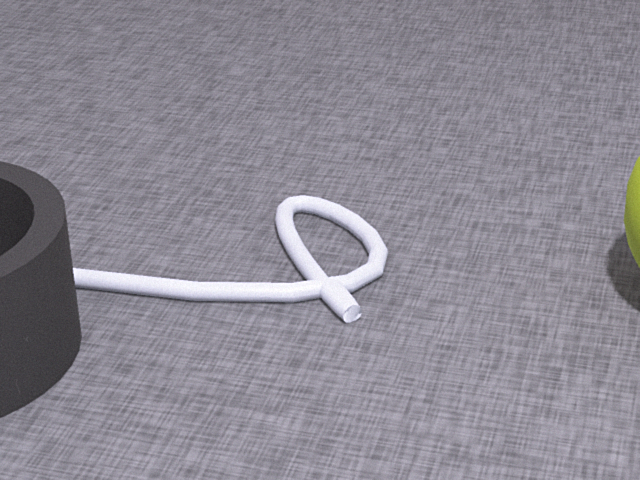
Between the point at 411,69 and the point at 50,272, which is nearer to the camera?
the point at 50,272

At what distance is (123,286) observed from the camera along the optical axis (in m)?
0.485

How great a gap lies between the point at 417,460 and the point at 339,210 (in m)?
0.143

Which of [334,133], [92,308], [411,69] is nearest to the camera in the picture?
[92,308]

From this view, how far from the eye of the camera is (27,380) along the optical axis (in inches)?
16.93

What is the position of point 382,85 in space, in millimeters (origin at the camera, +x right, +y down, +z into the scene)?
(29, -72, 643)

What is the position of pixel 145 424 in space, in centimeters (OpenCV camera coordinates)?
(-5.4, 5.7, 42.3)

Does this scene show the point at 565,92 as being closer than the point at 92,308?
No

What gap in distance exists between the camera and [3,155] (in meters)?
0.587

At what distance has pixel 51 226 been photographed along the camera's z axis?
434 millimetres

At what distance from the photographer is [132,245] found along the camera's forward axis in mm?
519

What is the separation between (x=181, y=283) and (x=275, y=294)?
3.3cm

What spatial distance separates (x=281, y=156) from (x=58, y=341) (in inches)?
6.71

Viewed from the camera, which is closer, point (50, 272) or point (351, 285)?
point (50, 272)

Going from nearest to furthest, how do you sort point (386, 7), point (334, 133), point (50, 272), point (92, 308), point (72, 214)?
1. point (50, 272)
2. point (92, 308)
3. point (72, 214)
4. point (334, 133)
5. point (386, 7)

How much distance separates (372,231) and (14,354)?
0.487ft

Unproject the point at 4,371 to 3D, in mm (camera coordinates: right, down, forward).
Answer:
(-97, 40, 422)

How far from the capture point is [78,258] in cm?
51.1

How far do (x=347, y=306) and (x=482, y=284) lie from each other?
5.4 centimetres

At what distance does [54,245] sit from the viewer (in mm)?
428

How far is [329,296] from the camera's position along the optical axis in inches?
18.67

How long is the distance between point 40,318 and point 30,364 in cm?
1.5

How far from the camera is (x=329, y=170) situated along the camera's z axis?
1.865 feet
